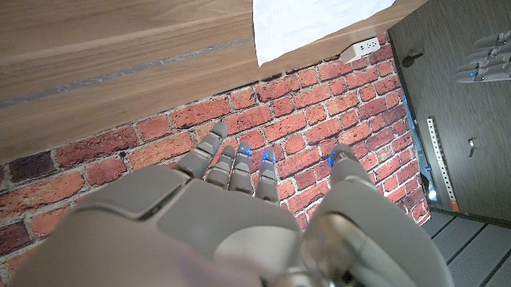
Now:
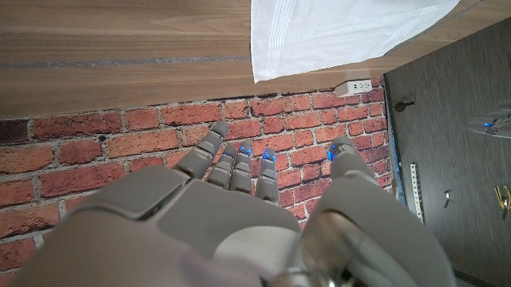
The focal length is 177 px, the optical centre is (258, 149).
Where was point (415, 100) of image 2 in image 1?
[424, 50]
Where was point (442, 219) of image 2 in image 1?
[469, 169]
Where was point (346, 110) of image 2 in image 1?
[354, 76]
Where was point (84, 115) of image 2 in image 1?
[99, 135]
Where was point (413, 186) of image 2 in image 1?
[433, 141]
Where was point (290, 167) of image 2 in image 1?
[307, 146]
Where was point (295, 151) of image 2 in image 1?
[309, 128]
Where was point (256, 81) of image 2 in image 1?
[260, 64]
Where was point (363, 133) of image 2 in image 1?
[376, 96]
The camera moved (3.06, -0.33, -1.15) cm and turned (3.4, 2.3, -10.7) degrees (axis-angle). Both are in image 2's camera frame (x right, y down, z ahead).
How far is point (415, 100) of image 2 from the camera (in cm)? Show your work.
Match in image 1: (424, 50)
Lens distortion: small, but non-square pixels can throw off triangulation
Depth ≈ 163.3 cm
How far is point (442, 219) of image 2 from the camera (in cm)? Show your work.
Match in image 1: (469, 169)
Lens distortion: small, but non-square pixels can throw off triangulation
Depth ≈ 160.2 cm
